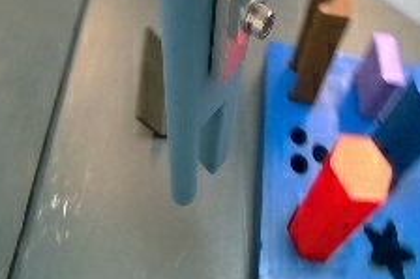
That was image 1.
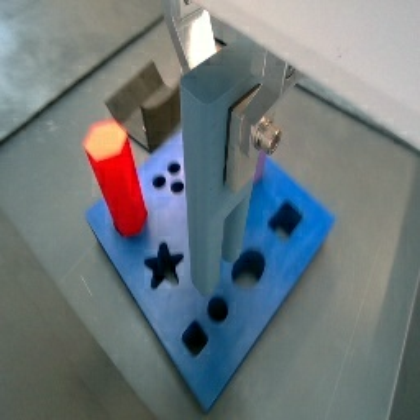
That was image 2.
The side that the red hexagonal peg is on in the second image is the left.
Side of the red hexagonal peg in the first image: right.
